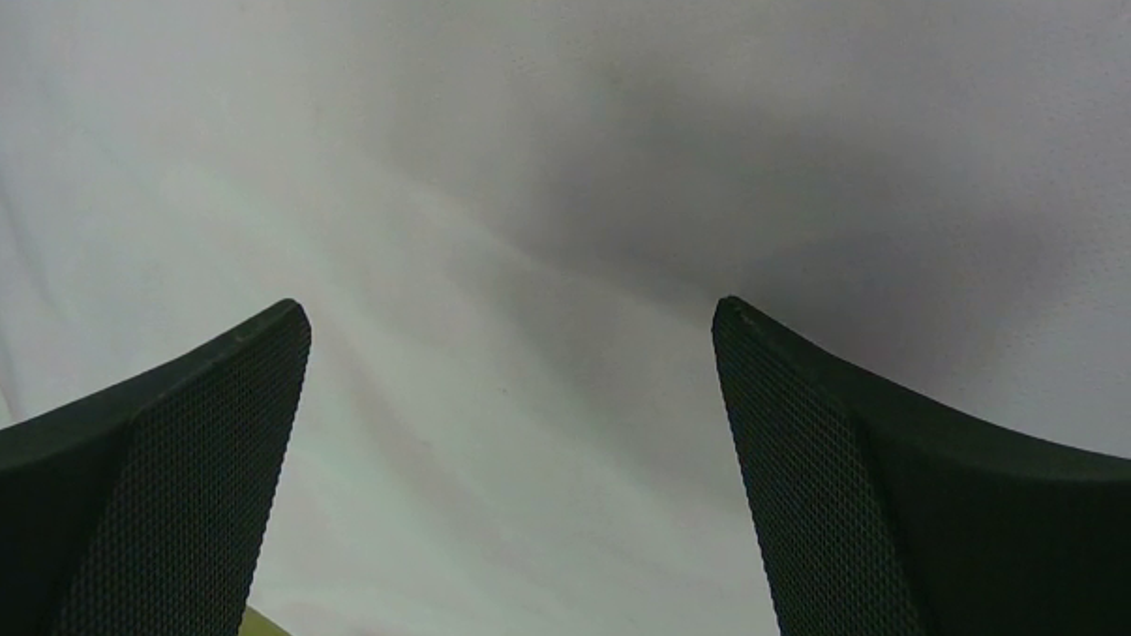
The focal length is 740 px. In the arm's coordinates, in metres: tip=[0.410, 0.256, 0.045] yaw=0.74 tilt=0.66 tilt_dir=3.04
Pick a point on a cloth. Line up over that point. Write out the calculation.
Cloth: at (503, 62)
Going straight down, the gripper lands at: (562, 260)
Error right in the image: about -0.013 m
Error up in the image: about 0.045 m
Image right, in the arm's axes = (cos(yaw), sin(yaw)) = (cos(0.74), sin(0.74)) = (0.738, 0.674)
Image up, in the arm's axes = (-sin(yaw), cos(yaw)) = (-0.674, 0.738)
Move = error right * image right + error up * image up = -0.013 * (0.738, 0.674) + 0.045 * (-0.674, 0.738) = (-0.040, 0.024) m
New position = tip + move = (0.410, 0.256) + (-0.040, 0.024) = (0.370, 0.280) m
Distance to move = sqrt((-0.040)^2 + 0.024^2) = 0.047 m
Lined up to begin with (within 0.02 m)? 0.047 >= 0.02, so no
